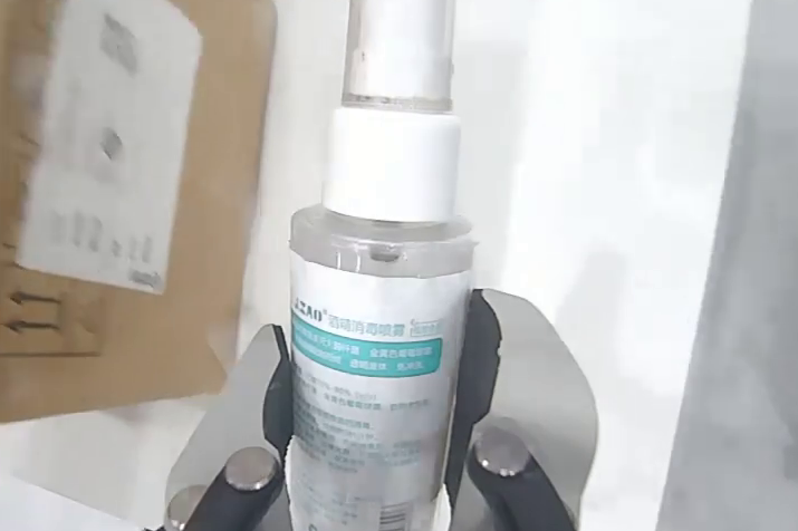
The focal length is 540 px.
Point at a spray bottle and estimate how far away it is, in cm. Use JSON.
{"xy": [380, 327], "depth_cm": 10.3}
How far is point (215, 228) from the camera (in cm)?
28.7
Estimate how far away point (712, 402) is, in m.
0.771
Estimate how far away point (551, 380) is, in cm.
9.9
